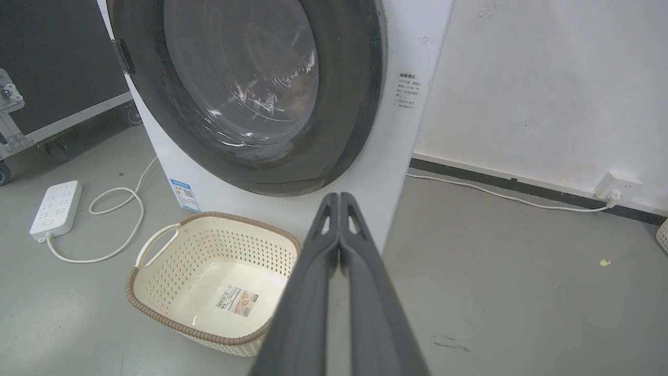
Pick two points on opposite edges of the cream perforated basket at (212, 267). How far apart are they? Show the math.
Physical size ≈ 25.6 cm
Opposite edges: (184, 335), (234, 215)
Size in the image = √((234 − 184)² + (335 − 215)²) = 130 px
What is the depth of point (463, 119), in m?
0.855
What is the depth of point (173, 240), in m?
0.554
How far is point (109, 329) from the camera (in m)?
0.529
